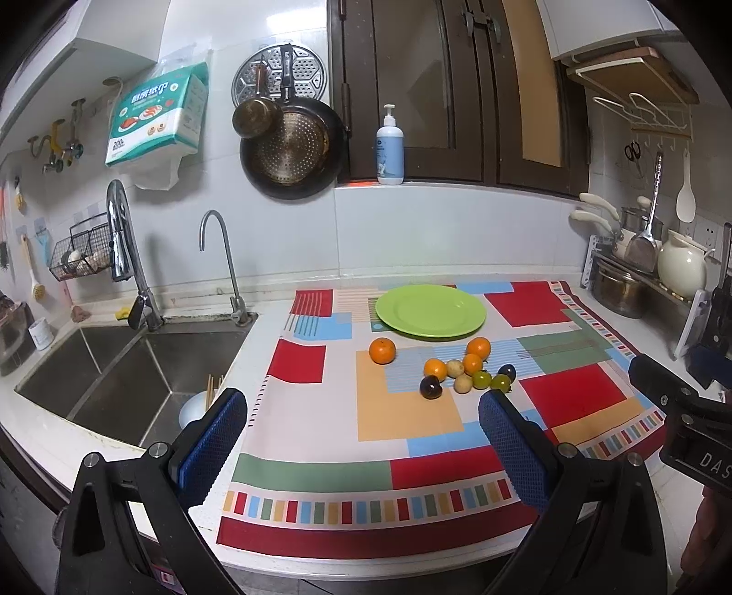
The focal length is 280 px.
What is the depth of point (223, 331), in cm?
54.4
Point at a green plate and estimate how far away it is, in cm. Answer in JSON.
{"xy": [430, 316], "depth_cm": 52.5}
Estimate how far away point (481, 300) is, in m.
0.59
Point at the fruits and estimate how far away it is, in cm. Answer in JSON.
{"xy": [458, 373], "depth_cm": 36.1}
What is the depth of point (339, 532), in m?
0.19
